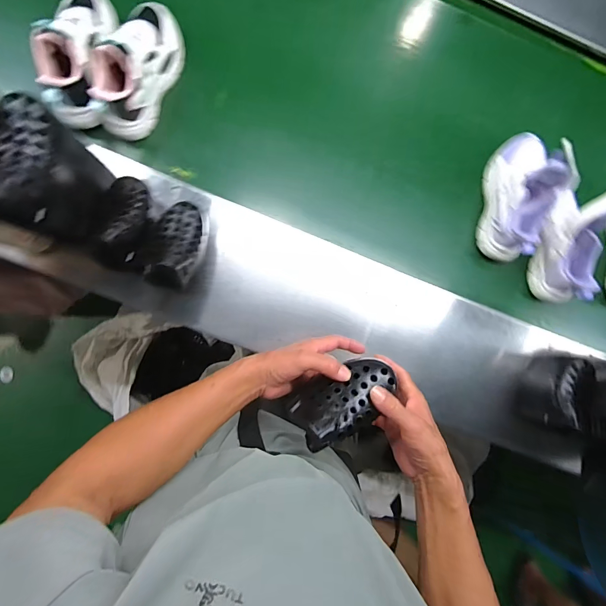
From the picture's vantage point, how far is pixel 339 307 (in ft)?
2.077

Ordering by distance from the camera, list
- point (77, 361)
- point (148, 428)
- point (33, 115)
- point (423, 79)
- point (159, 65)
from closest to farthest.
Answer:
point (148, 428), point (33, 115), point (159, 65), point (423, 79), point (77, 361)

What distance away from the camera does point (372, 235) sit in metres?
0.726

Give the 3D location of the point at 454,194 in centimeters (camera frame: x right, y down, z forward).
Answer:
(30.4, -21.6, 69.2)

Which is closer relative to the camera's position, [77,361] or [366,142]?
[366,142]

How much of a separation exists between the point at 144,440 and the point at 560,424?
0.602m

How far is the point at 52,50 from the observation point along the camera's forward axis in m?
0.555

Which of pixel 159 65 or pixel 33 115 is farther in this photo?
pixel 159 65

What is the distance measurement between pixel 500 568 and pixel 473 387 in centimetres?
128.4

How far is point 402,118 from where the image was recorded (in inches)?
27.18

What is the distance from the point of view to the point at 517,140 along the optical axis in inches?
26.25

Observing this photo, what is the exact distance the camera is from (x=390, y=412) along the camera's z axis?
398 mm

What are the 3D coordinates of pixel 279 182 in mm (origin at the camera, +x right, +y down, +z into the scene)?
(-46, -246, 714)

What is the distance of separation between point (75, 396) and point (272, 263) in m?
1.269

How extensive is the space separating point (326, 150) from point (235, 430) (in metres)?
0.548

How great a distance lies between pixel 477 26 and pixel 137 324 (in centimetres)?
121.3

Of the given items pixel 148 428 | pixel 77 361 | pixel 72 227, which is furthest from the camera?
pixel 77 361

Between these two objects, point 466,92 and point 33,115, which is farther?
point 466,92

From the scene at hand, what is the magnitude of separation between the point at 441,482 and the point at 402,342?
11.63 inches

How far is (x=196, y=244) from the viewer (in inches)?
20.79

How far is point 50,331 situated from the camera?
4.323 feet

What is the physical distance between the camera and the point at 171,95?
0.656 m

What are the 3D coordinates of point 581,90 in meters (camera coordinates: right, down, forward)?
(0.536, -0.407, 0.667)
